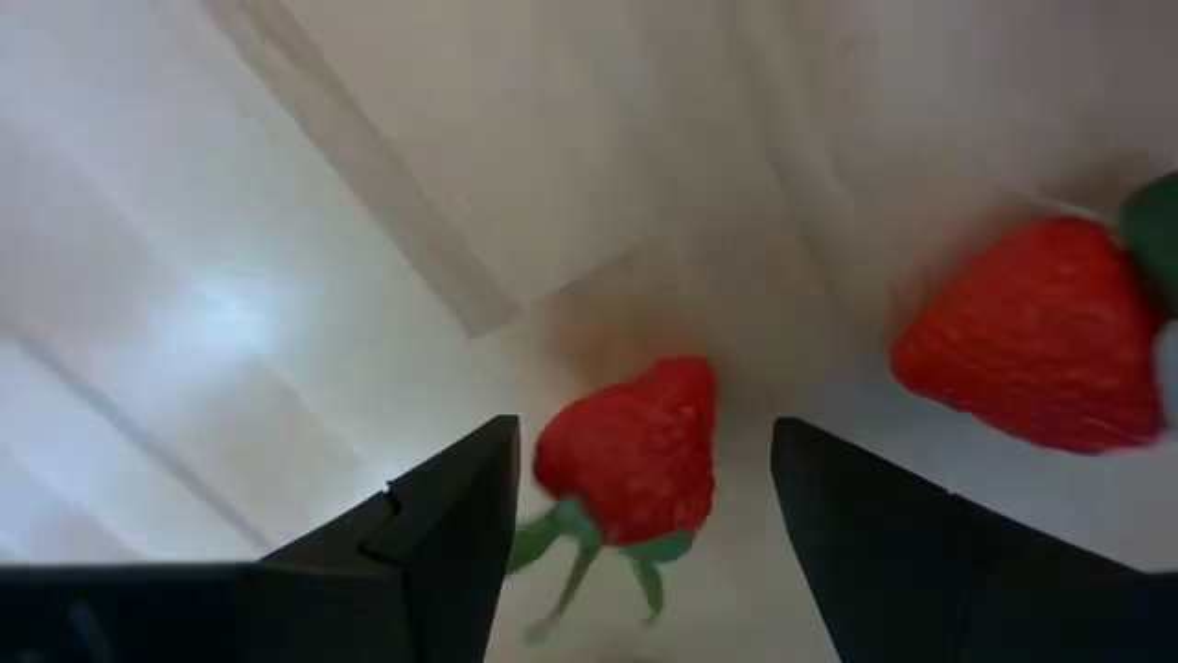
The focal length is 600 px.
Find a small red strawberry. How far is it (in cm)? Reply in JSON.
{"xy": [623, 448], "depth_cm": 9.4}
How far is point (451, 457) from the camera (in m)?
0.09
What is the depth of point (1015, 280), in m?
0.08
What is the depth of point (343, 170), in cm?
10.4
